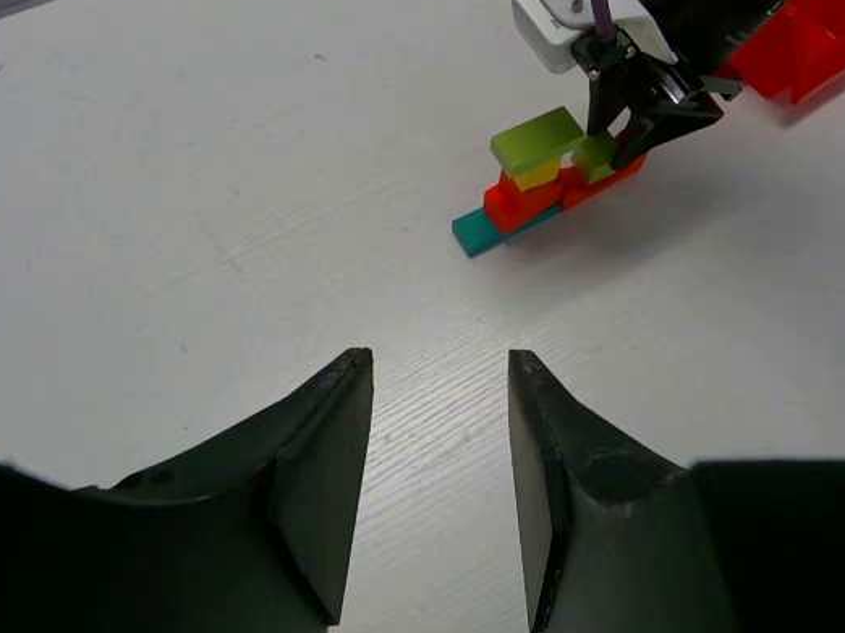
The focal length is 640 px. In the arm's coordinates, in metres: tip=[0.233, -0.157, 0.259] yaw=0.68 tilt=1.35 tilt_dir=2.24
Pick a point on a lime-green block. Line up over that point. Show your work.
Lime-green block: pixel (546, 138)
Where the gripper would land: (427, 509)
Gap right in the image ≈ 0.061 m
Gap up in the image ≈ 0.192 m
Image right, in the arm's axes = (cos(yaw), sin(yaw)) = (cos(0.68), sin(0.68)) = (0.778, 0.629)
Image up, in the arm's axes = (-sin(yaw), cos(yaw)) = (-0.629, 0.778)
Move = gap right · image right + gap up · image up = 0.061 · (0.778, 0.629) + 0.192 · (-0.629, 0.778) = (-0.073, 0.188) m
New position = tip + move = (0.233, -0.157) + (-0.073, 0.188) = (0.160, 0.031) m
Length of the move = √((-0.073)² + 0.188²) = 0.202 m
Lined up before moving (within 0.02 m)? 0.202 ≥ 0.02, so no
